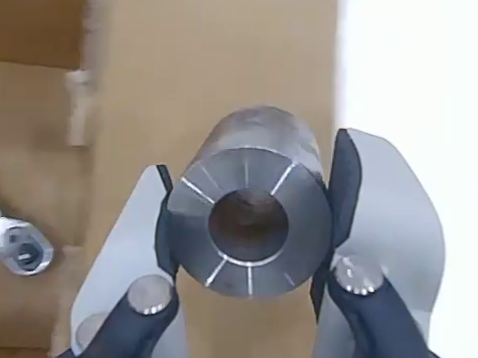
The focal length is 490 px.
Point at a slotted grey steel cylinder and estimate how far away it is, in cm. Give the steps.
Location: (249, 209)
Edge pixels: (170, 219), (324, 190)
Apparent size = sqrt((324 - 170)**2 + (219 - 190)**2) = 157 px
Real size ~ 3.4 cm
Depth = focal length * real size / apparent size = 490 * 3.4 / 157 = 10.6 cm
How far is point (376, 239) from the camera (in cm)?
8.6
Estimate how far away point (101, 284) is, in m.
0.09
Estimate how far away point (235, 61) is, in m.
0.23
